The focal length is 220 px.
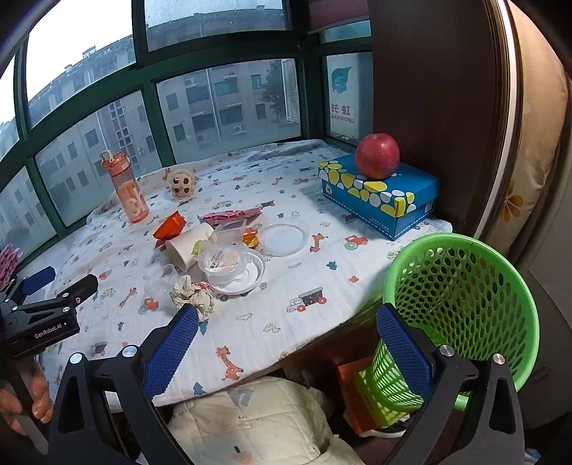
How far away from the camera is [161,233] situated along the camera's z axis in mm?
331

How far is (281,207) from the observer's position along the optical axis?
49.5cm

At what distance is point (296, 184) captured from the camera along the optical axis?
58.0 cm

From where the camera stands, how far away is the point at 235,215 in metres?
0.418

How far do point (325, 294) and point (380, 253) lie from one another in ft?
0.410

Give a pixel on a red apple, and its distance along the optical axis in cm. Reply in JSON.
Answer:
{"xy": [377, 156], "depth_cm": 33.2}

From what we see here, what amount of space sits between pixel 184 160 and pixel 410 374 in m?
0.903

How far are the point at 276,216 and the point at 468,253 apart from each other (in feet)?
1.266

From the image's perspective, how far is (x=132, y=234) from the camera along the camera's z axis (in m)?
0.501

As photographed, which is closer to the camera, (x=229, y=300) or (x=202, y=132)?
(x=229, y=300)

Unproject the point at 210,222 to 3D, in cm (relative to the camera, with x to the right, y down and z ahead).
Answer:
(-15.0, -4.2, 42.5)

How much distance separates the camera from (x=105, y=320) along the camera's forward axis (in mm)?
291

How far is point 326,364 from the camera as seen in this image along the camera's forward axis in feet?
1.490

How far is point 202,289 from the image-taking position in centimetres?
29.2

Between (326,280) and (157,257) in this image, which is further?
(157,257)

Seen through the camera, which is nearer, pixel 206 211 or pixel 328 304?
pixel 328 304

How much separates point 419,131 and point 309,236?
0.324m

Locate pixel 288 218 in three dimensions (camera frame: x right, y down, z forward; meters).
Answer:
(0.006, -0.052, 0.459)
